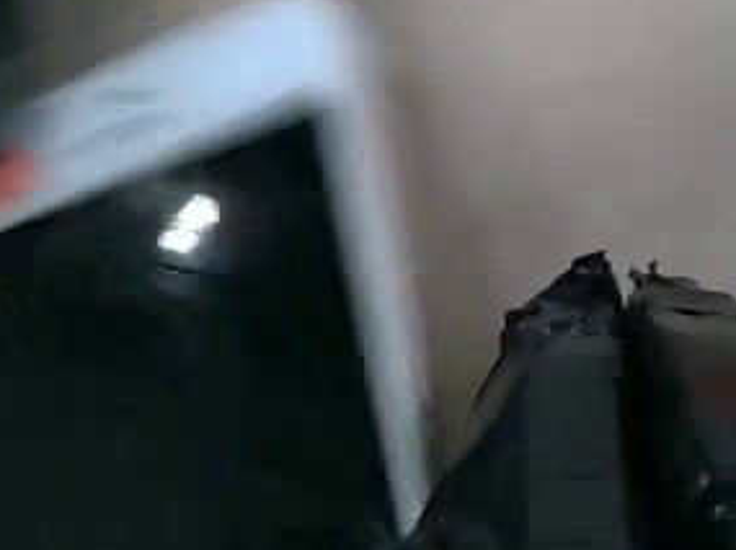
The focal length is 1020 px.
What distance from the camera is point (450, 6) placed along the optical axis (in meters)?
0.132

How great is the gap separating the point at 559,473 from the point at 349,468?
0.136 feet

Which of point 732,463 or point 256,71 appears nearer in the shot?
point 732,463

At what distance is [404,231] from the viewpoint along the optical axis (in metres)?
0.124

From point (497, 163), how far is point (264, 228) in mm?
29

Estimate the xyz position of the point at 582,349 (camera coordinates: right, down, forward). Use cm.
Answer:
(1.7, 0.6, 7.7)

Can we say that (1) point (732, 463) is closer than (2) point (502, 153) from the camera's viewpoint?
Yes

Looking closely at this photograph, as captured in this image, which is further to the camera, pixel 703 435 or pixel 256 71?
pixel 256 71

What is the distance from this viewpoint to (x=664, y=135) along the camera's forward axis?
0.117m

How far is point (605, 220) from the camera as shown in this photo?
0.380 ft

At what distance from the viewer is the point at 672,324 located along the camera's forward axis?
0.077m

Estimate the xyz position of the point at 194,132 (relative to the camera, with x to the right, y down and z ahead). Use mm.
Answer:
(-19, -16, 119)

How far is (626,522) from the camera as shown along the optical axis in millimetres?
59

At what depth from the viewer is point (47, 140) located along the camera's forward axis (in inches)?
4.93

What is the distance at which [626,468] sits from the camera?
0.210ft

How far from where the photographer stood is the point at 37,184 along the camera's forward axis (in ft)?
0.407

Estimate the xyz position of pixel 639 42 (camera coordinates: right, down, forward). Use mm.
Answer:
(34, -29, 122)

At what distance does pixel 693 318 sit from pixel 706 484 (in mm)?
21

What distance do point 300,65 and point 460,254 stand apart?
2.8 cm

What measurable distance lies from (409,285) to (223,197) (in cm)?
2.4
